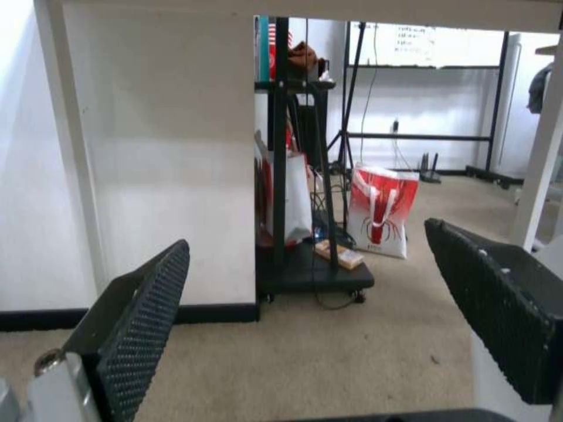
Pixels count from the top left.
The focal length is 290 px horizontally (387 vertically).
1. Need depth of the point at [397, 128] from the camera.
286.2 cm
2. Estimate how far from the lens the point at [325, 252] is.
111.6 cm
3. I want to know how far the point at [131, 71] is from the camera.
71.1 cm
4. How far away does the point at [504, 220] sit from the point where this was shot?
184.9 cm
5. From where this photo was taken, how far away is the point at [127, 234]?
80.4 cm
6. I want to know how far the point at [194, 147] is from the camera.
77.0 cm
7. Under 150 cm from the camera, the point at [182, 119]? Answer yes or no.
yes
